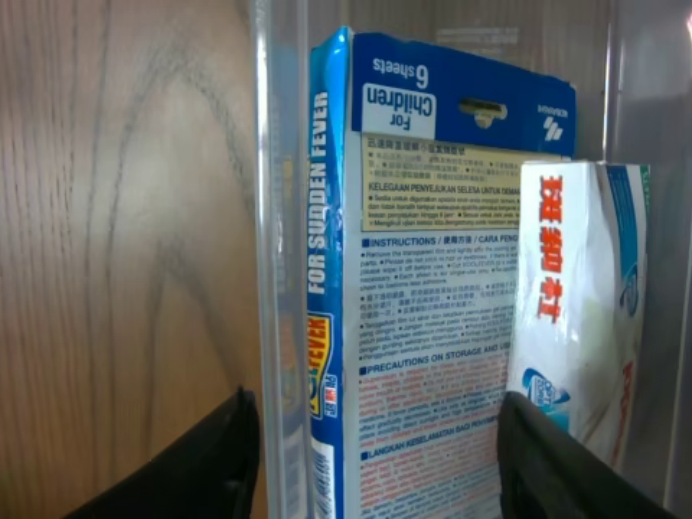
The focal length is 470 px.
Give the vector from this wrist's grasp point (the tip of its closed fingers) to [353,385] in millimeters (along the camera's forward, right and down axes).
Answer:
(48, -4, 4)

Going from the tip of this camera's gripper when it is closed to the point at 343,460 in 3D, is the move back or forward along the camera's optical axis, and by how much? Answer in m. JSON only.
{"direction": "forward", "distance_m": 0.049}

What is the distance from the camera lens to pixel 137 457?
25.4 cm

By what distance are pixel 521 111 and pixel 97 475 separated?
0.903 ft

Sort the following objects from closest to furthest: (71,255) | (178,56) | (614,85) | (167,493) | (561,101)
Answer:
(167,493)
(561,101)
(614,85)
(178,56)
(71,255)

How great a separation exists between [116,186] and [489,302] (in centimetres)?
18.4

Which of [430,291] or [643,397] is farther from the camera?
[643,397]

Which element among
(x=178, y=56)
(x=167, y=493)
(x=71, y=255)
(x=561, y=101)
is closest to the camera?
(x=167, y=493)

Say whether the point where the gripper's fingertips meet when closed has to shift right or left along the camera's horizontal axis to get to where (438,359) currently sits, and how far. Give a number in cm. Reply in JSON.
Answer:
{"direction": "right", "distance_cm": 2.5}

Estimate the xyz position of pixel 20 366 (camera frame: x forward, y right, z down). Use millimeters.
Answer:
(256, -170, 56)

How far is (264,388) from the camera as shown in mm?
225

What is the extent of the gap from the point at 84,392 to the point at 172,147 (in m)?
0.137

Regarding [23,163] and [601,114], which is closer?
[601,114]

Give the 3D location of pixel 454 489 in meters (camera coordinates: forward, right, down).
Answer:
(0.163, 0.039, 0.082)

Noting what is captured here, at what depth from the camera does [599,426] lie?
155 mm

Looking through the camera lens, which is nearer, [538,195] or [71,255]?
[538,195]

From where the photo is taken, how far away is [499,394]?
0.554ft

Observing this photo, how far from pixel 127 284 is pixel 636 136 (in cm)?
24.9

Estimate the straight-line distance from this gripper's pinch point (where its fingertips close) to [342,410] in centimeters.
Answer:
4.9

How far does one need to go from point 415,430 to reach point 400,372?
22 mm

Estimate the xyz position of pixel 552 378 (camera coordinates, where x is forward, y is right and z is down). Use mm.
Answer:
(153, 70, 40)

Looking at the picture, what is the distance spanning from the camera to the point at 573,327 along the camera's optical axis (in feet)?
0.491

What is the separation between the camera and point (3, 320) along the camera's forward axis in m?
0.254

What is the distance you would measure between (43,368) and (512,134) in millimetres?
256

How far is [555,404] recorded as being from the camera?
154mm

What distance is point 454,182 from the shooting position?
5.88 inches

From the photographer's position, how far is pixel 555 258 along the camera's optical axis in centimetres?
14.7
